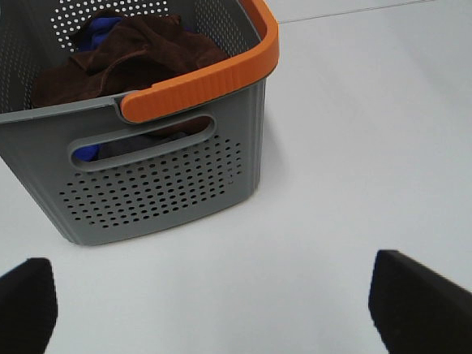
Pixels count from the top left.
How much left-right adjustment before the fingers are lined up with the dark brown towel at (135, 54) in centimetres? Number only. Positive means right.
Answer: -8.0
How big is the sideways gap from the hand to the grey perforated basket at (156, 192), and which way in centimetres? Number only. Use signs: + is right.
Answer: -4.9
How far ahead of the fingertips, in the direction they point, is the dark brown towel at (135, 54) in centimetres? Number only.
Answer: 37.3
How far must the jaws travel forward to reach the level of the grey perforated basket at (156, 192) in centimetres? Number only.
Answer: 25.0
